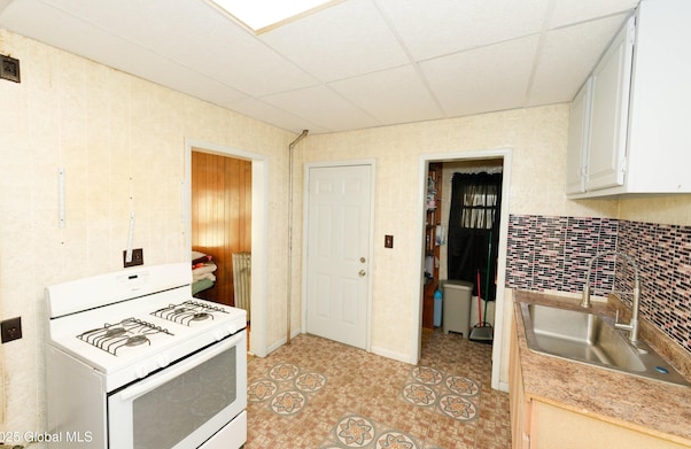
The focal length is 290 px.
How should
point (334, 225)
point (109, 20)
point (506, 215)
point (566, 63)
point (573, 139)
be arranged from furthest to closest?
point (334, 225), point (506, 215), point (573, 139), point (566, 63), point (109, 20)

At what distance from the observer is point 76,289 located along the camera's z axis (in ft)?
5.29

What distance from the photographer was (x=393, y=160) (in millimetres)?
2939

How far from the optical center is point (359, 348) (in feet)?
10.7

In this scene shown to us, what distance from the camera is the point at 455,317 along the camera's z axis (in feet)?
11.9

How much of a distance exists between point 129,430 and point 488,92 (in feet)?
9.08

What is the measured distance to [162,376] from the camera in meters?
1.42

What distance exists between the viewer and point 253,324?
3.07 m

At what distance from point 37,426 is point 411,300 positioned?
2.68 metres

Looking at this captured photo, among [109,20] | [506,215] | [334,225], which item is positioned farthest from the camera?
[334,225]

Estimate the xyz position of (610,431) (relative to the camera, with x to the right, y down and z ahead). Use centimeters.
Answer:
(96, 74, 107)

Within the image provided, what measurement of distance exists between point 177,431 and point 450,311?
9.99 ft

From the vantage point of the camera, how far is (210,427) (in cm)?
169

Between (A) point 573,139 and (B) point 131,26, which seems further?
(A) point 573,139

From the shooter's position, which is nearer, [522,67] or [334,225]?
[522,67]

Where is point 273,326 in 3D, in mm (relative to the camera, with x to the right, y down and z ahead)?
(-777, 1105, 3206)

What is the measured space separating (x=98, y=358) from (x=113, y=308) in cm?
55

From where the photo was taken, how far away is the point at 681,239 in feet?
4.55

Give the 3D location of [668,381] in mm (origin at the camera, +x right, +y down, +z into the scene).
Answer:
(1334, 648, 1217)

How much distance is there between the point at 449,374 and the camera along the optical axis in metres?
2.77

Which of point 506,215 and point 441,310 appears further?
point 441,310

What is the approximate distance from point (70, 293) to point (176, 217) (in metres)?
0.76

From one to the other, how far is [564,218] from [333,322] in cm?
245
